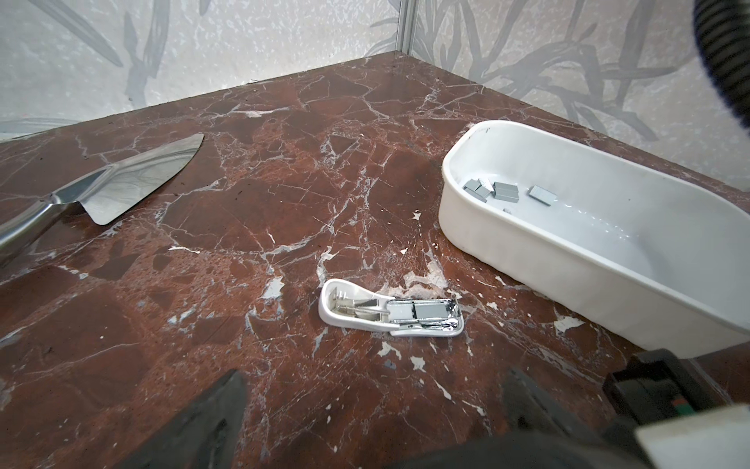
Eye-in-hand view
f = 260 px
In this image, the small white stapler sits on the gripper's right.
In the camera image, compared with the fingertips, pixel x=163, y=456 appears lower.
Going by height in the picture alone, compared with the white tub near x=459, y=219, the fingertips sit lower.
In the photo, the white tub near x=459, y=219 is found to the right of the gripper.
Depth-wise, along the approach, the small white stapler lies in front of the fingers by 88 mm.
